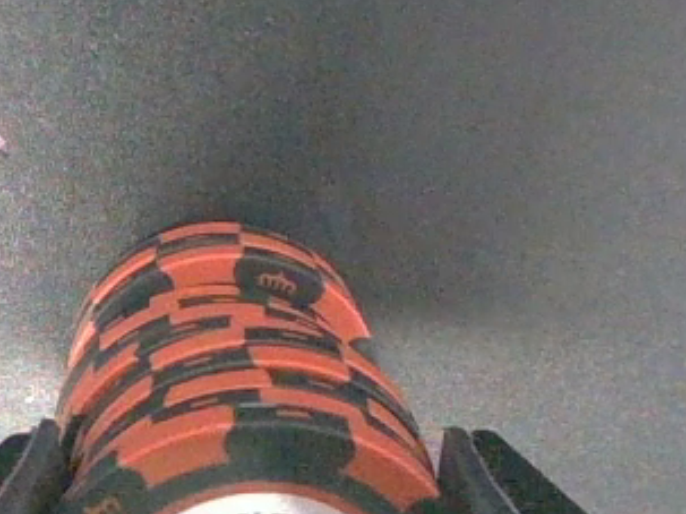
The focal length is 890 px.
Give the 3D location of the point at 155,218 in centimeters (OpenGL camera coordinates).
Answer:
(-2.4, 0.5, -11.2)

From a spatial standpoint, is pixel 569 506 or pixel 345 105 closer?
pixel 569 506

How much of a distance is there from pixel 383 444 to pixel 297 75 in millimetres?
47

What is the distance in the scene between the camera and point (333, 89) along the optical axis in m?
0.11

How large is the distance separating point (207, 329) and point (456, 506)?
0.03 m

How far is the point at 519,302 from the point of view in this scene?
12.6 centimetres

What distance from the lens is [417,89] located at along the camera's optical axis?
0.363 feet

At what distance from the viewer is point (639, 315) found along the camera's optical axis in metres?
0.13

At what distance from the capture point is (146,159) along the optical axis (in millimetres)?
108

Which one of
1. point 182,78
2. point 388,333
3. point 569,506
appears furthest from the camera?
point 388,333

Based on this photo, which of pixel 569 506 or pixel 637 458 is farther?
pixel 637 458

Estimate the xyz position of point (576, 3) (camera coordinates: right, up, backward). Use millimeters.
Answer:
(28, 31, -109)

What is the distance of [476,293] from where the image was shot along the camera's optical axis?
0.408 feet

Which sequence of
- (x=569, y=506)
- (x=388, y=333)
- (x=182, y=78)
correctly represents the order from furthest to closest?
(x=388, y=333)
(x=182, y=78)
(x=569, y=506)

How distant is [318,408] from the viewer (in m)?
0.08

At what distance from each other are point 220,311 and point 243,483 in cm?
2.3

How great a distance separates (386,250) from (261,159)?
0.02 metres

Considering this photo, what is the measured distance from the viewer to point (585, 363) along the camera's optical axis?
0.434 ft

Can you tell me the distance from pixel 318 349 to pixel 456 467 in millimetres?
18

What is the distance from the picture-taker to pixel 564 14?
11.0 cm

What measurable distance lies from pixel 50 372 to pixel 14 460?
3.8cm

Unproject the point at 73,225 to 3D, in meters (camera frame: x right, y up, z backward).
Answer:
(-0.034, 0.004, -0.110)

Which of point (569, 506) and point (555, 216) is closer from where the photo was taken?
point (569, 506)
